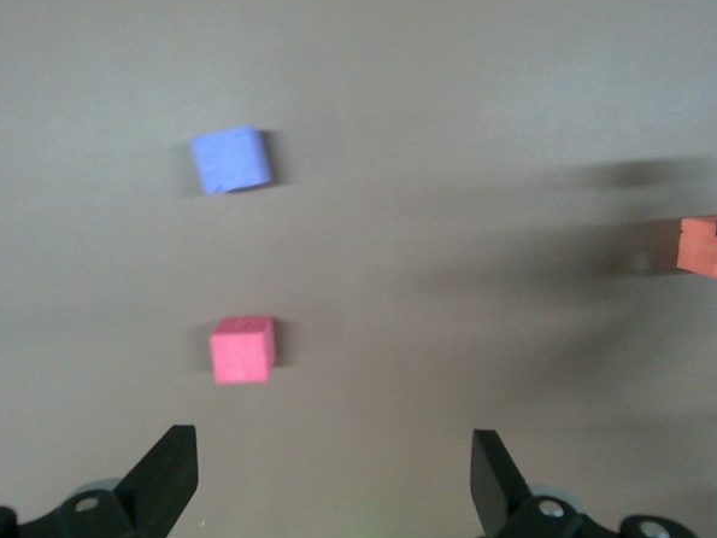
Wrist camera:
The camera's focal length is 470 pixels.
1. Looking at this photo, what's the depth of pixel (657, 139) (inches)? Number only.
21.5
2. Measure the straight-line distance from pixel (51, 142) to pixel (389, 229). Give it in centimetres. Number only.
39.1
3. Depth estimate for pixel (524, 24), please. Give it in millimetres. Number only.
511
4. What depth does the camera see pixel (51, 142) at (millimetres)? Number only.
520
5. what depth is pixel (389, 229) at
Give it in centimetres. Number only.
55.8
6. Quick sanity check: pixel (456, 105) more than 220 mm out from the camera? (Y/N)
Y.
